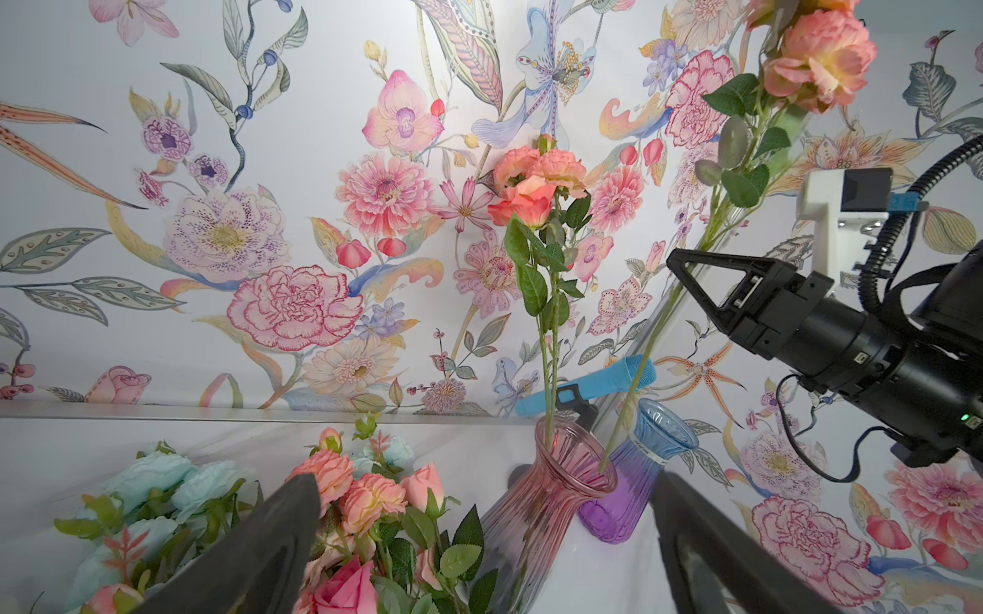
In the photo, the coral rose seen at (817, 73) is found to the right of the gripper.
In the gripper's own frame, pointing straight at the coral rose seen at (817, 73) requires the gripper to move up.
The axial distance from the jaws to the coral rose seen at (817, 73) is 0.235 metres.
